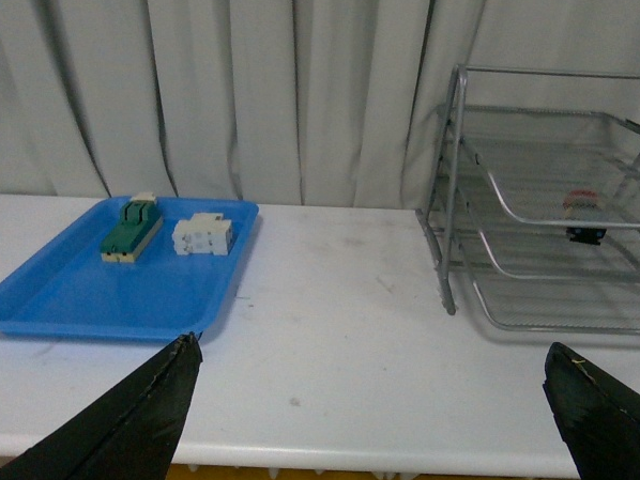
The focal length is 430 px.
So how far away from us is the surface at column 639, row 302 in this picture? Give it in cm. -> Depth: 53.8 cm.
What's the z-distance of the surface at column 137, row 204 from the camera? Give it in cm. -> The camera is 66.1 cm from the surface at column 137, row 204.
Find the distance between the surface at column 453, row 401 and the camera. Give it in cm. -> The camera is 39.9 cm from the surface at column 453, row 401.
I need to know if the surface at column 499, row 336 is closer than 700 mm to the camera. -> yes
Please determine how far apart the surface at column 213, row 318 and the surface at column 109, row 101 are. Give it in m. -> About 0.429 m, straight-line.
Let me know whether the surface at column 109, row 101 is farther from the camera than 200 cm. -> no
